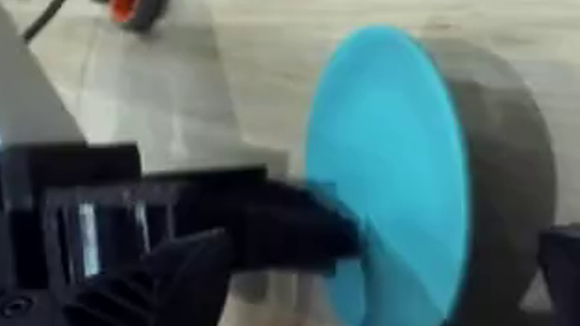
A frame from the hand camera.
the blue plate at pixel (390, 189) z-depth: 23.3 cm
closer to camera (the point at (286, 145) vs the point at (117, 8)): the point at (286, 145)
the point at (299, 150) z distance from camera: 30.2 cm
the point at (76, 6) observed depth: 47.6 cm
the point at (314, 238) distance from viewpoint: 24.2 cm
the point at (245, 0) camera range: 34.1 cm
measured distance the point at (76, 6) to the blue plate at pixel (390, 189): 31.9 cm
